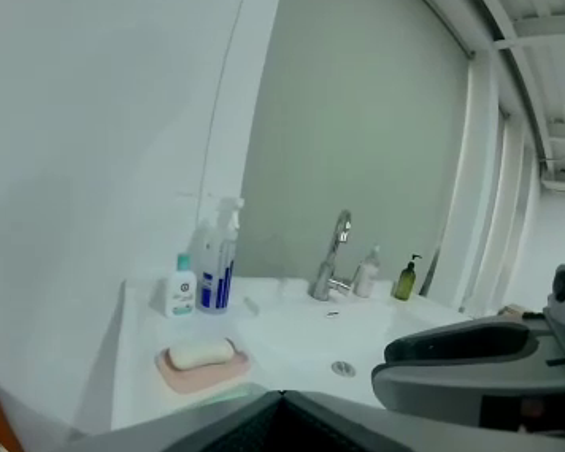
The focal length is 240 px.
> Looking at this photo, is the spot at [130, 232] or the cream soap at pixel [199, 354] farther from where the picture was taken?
the spot at [130, 232]
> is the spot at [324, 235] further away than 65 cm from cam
yes
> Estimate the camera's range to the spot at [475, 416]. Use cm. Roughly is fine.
6 cm
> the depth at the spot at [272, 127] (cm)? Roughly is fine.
78 cm
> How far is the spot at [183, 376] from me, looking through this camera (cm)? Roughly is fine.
26 cm
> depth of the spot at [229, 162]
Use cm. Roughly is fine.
56 cm
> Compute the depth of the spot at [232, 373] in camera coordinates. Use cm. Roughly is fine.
28 cm
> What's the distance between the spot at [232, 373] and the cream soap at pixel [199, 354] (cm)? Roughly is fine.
5 cm
